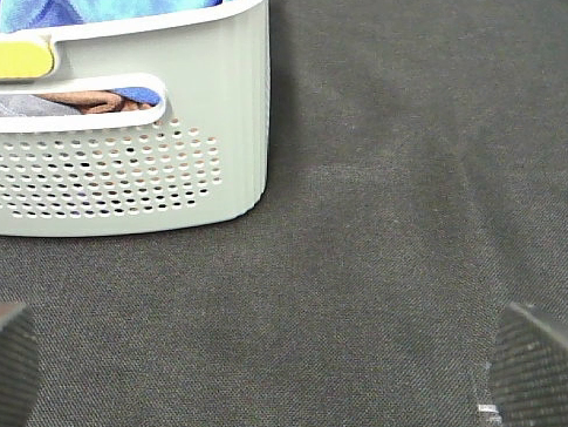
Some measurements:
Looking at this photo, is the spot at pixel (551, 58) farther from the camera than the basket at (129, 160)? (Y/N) Y
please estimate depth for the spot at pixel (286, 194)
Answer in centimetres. ~46.7 centimetres
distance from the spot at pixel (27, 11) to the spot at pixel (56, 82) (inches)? ~8.8 inches
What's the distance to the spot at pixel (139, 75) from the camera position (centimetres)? ~31.1 centimetres
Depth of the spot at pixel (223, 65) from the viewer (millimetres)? ~320 millimetres
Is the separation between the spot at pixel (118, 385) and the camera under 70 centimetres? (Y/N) Y
